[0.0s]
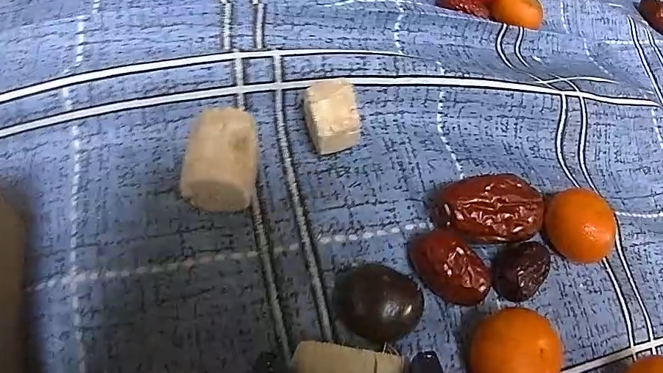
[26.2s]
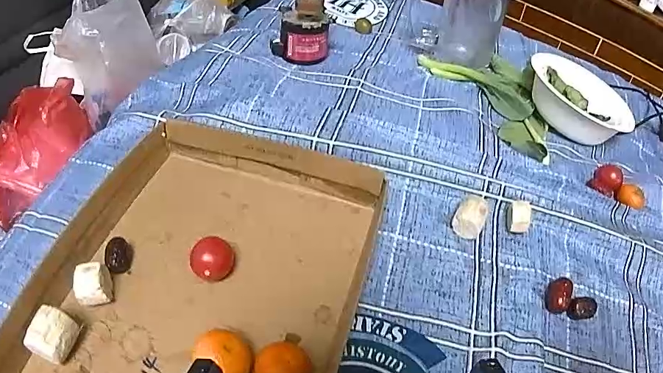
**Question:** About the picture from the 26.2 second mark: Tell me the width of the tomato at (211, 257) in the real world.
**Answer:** About 3 centimetres

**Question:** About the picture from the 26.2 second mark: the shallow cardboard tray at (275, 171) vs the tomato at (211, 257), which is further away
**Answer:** The shallow cardboard tray

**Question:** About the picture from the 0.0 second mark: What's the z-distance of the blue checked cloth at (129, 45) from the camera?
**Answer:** About 17 centimetres

